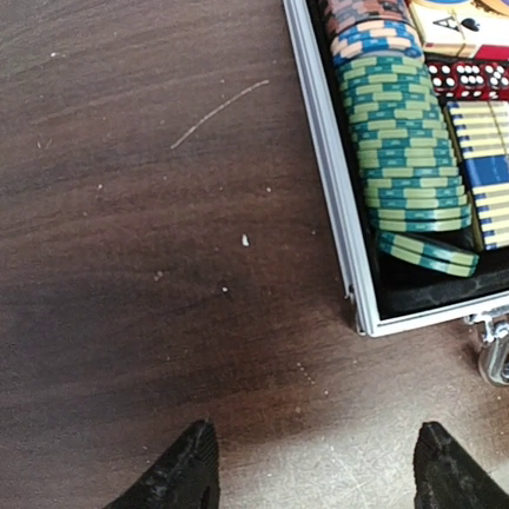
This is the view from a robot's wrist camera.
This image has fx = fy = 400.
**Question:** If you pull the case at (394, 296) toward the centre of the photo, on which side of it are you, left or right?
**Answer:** Left.

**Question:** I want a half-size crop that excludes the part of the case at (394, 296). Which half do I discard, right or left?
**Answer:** Right.

